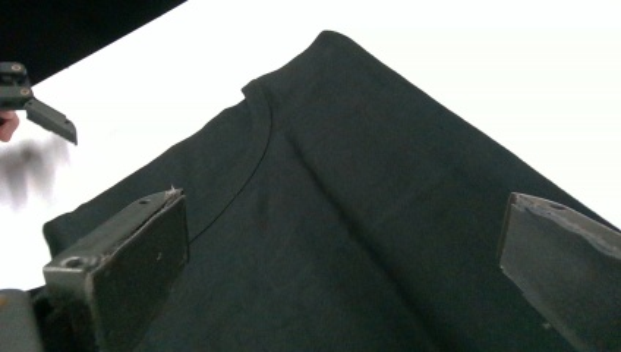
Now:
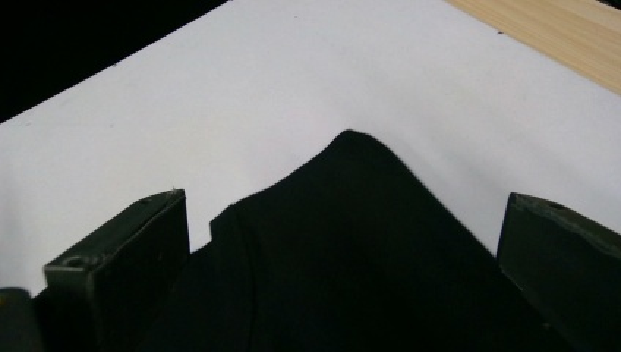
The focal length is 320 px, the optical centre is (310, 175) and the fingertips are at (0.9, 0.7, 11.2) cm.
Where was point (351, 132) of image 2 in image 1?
[330, 33]
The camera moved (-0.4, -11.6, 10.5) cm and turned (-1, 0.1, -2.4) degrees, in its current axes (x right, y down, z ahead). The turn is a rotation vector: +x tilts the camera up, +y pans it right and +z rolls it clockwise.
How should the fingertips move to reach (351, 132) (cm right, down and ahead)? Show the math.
In image 1: (330, 33)
Lens distortion: small
Without the rotation = (330, 33) rotated by (1, -0.1, 2.4) degrees = (336, 27)
Shift in y = 27 - 132 = -105 px
Pixels from centre = 27 - 175 = -148 px
Depth = (focal length * move down - pixels from centre * move ahead) / shift = (320 * (-11.6) - (-148) * 10.5) / (-105) = (-3712 - (-1554)) / (-105) = -2158 / (-105) = 20.6 cm
Right of the camera = (x - centre x) * depth / focal length = (351 - 310) * 20.6 / 320 = 2.6 cm
Down from the camera = (y - centre y) * depth / focal length = (132 - 175) * 20.6 / 320 = -2.8 cm
Offset = (right, down, depth) - fingertips = (2.6, -2.8, 20.6) - (0.9, 0.7, 11.2) = (1.7, -3.5, 9.4) cm
Is that point where the fingertips would close? no
